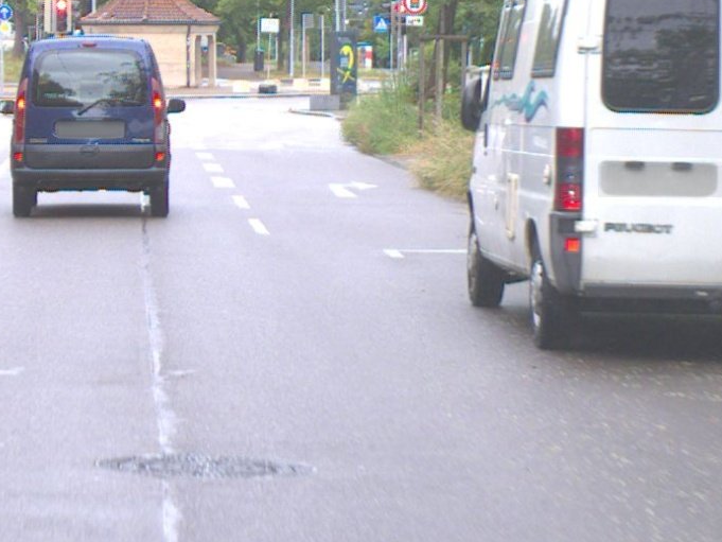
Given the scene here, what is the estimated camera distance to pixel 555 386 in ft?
60.0

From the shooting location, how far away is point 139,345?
20.3 m

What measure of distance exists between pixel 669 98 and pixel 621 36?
1.40ft

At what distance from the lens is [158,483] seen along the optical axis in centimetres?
1354

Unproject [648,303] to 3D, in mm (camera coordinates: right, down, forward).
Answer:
(1592, 177, 20290)

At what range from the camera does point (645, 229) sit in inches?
788

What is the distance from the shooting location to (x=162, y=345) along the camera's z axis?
66.1 ft

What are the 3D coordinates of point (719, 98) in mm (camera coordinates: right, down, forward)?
(1951, -938, 19949)

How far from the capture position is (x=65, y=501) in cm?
1317

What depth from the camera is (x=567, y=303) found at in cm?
2080

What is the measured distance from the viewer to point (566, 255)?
835 inches

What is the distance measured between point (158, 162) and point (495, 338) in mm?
14892

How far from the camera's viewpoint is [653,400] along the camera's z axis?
698 inches

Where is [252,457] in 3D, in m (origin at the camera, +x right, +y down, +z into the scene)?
(-0.43, 0.74, 14.53)
